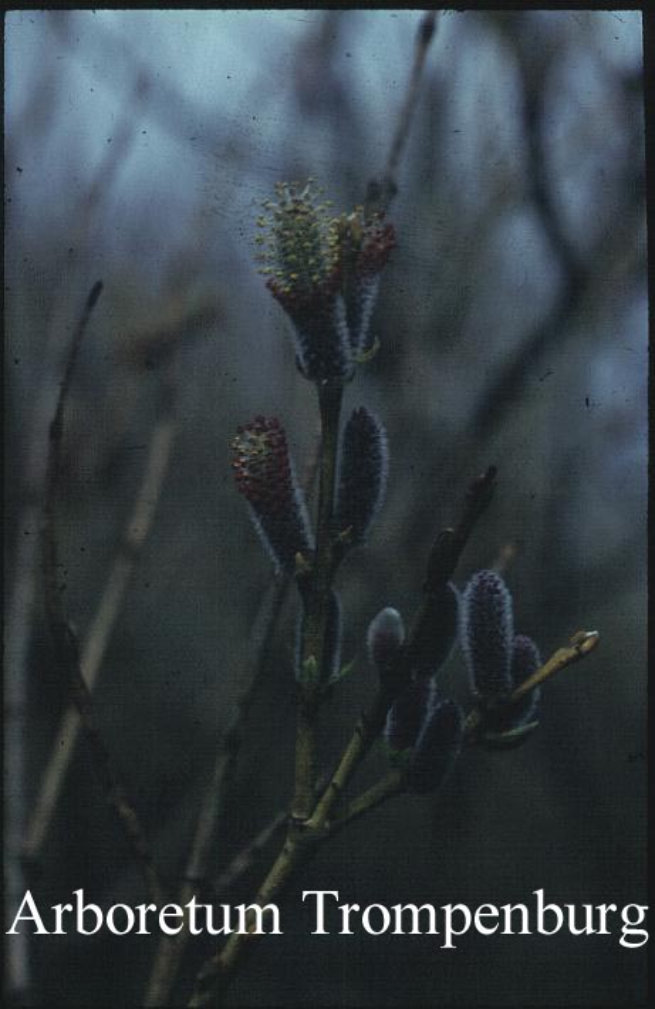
larger_object the green stem @ (317, 604) vs the silver furry catkin @ (361, 475): green stem
the reddish catkin spike @ (272, 490) measured length (centimeters): 3.1
the furry bud @ (307, 277) aperture needed (centimeters): 1.5
